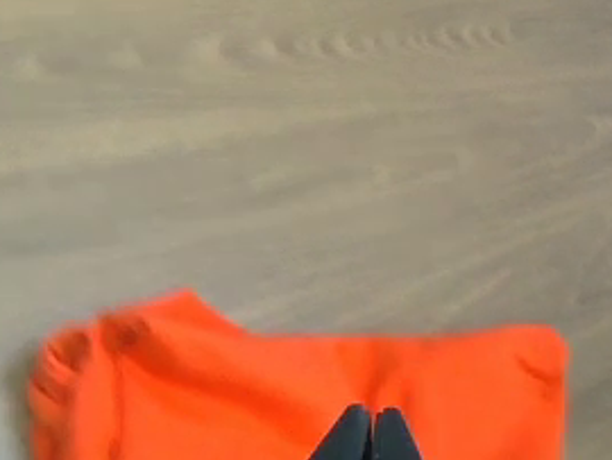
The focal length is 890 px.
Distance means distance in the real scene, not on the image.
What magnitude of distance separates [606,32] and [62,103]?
1.485 ft

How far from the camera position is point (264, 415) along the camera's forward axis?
36.1cm

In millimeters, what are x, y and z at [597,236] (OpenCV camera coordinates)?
(193, 4, 572)

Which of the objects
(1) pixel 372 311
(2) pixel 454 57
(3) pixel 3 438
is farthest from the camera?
(2) pixel 454 57

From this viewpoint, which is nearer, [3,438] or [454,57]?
[3,438]

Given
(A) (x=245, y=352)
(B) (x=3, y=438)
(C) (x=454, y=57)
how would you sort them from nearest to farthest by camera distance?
(B) (x=3, y=438), (A) (x=245, y=352), (C) (x=454, y=57)

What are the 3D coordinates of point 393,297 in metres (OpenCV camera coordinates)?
(0.045, 0.035, 0.449)

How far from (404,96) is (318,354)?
0.182 metres

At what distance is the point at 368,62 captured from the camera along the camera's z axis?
0.504m

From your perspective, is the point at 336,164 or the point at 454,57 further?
the point at 454,57

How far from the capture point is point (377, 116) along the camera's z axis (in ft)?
1.616

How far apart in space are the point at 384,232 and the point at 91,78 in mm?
160

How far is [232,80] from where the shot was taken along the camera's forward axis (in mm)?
443

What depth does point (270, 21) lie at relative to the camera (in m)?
0.472

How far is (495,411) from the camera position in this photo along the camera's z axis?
43.1 cm

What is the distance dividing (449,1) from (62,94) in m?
0.280

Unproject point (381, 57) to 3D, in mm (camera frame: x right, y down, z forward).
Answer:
(44, -97, 513)

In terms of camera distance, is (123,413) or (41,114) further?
(41,114)

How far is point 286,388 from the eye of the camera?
36.9 cm

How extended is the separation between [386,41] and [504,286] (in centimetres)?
15.6

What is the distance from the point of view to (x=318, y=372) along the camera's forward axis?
0.388 meters

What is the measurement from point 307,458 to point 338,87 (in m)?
0.383

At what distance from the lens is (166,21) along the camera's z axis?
1.425ft
